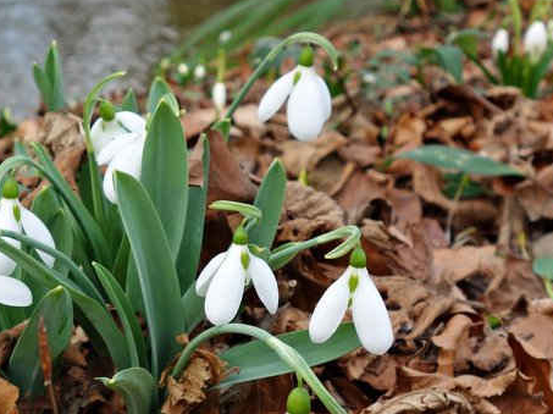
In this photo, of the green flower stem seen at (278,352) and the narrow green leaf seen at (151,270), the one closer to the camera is the green flower stem.
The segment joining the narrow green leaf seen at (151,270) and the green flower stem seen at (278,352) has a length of 3.5 in.
